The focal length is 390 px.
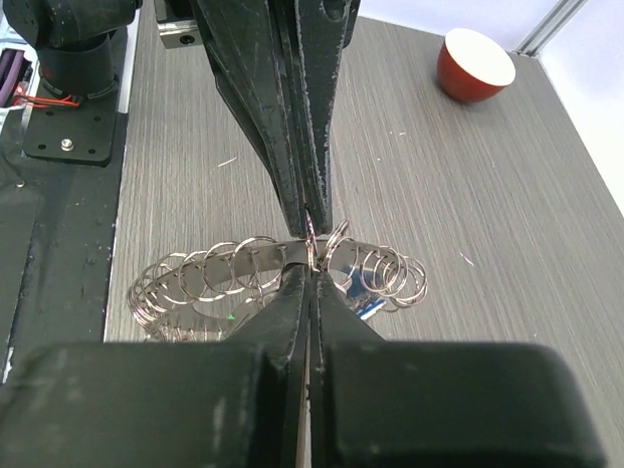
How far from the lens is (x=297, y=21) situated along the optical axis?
111 mm

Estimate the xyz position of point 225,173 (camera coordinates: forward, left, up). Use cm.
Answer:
(40.7, 8.9, 6.3)

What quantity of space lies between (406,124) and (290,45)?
1.472ft

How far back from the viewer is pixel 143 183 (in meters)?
0.374

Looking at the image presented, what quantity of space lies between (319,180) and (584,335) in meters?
0.469

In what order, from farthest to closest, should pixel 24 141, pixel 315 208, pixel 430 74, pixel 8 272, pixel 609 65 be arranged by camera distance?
1. pixel 609 65
2. pixel 430 74
3. pixel 24 141
4. pixel 8 272
5. pixel 315 208

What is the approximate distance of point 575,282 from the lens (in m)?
0.491

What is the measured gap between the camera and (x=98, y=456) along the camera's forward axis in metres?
0.029

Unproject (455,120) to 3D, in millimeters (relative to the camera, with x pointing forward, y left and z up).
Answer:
(573, -211, 168)

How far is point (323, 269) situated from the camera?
152mm

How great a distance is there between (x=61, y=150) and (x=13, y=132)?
0.153 feet

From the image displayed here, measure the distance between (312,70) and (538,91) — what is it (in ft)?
2.372

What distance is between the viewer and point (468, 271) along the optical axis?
447mm

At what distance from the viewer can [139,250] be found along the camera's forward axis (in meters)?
0.343

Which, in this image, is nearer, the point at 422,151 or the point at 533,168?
the point at 422,151

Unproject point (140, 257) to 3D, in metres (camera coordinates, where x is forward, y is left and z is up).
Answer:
(0.340, 0.148, -0.020)

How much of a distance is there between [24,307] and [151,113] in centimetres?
22.2

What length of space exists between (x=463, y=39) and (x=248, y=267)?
575 mm

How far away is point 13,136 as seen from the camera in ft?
1.165

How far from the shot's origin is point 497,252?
474 millimetres

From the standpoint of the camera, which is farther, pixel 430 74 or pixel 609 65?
pixel 609 65

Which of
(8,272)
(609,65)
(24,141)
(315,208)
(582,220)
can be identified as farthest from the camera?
(609,65)
